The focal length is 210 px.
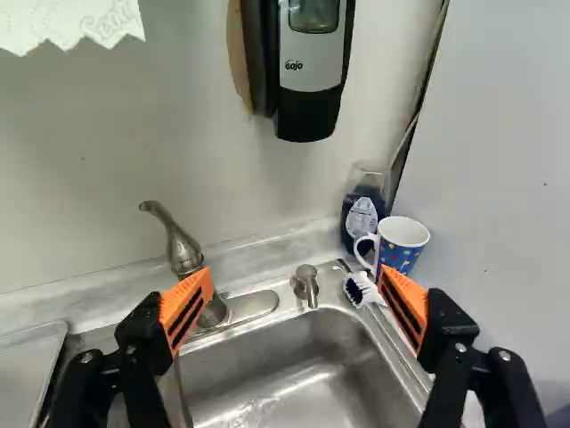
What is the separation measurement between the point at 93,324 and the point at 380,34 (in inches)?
28.36

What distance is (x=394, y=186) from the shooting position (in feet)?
1.51

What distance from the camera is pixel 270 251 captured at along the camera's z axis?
47.8 cm

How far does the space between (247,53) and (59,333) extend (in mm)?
572

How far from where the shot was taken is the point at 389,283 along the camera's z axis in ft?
0.53

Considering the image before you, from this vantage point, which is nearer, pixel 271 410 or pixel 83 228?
pixel 83 228

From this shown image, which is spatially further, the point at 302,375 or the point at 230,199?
the point at 302,375

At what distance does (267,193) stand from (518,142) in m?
0.36

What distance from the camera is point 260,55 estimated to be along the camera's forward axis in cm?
24.2

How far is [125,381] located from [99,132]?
0.33 meters

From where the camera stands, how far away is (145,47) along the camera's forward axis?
250 mm

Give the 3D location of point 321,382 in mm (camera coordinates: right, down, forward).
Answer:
(64, 369, 487)

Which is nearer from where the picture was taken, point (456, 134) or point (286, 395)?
point (456, 134)

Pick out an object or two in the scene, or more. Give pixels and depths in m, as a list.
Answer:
- blue spotted cup (401,254): 0.374 m
- sink (298,379): 0.486 m

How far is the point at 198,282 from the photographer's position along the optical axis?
159 millimetres

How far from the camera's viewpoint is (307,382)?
485mm

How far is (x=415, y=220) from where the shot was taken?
1.369ft

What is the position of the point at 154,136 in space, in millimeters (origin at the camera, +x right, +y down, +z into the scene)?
(-201, -123, 306)
